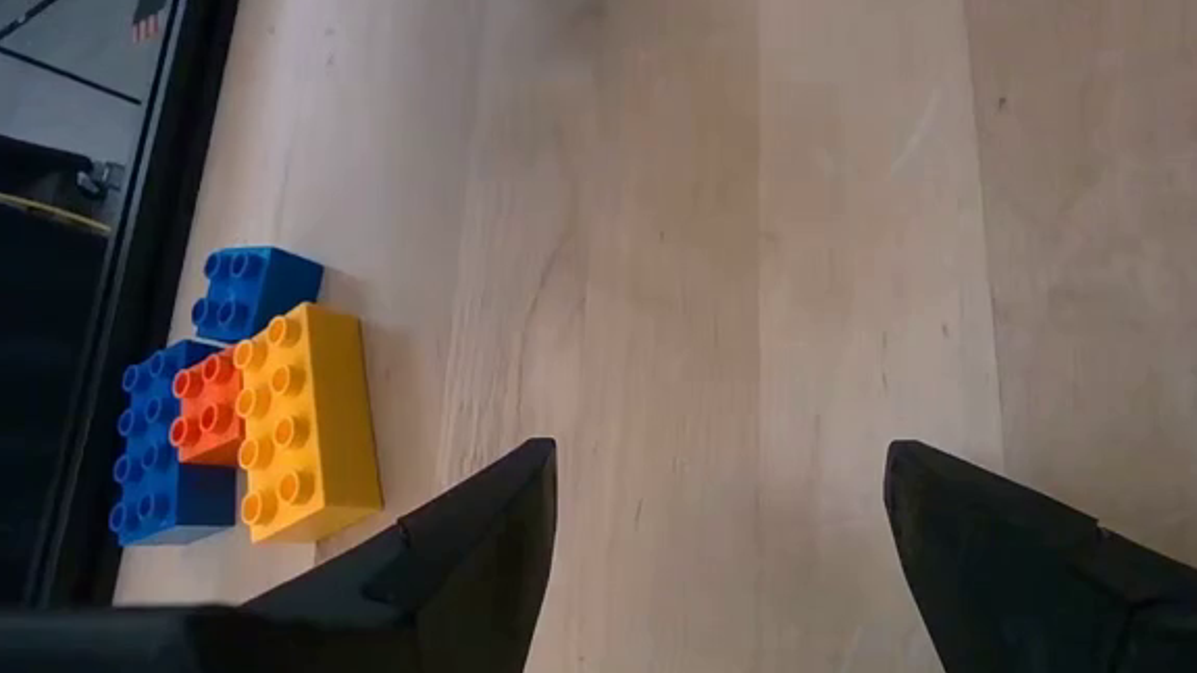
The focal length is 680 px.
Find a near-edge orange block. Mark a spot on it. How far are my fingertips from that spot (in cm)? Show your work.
Where the fingertips would meet: pixel (726, 481), depth ≈ 11.0 cm
Near-edge orange block: pixel (207, 436), depth ≈ 20.9 cm
Forward = object depth - fingertip depth = 20.9 - 11.0 = 9.9 cm
Right of the fingertips ≈ -15.3 cm
Down from the fingertips ≈ 0.4 cm
Distance = √(forward² + right² + down²) = √(9.9² + (-15.3)² + 0.4²) = 18.2 cm
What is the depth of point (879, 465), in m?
0.130
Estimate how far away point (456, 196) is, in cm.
20.5
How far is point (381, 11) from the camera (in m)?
0.248
